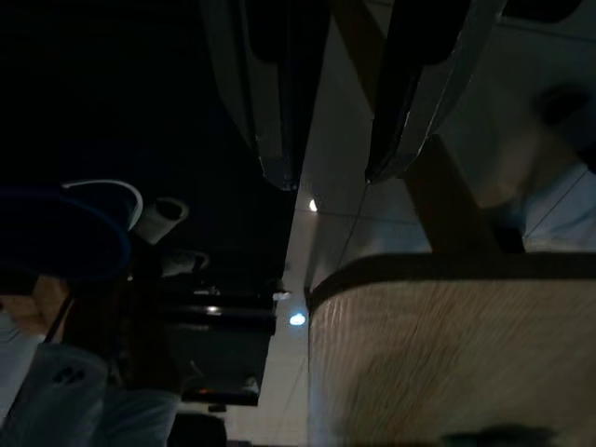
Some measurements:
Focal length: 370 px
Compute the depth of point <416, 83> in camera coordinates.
approx. 0.070 m
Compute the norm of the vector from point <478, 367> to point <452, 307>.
approx. 0.062 m
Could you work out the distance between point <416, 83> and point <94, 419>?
approx. 0.907 m
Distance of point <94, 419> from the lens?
approx. 0.750 m
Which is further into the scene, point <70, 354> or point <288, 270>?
point <288, 270>
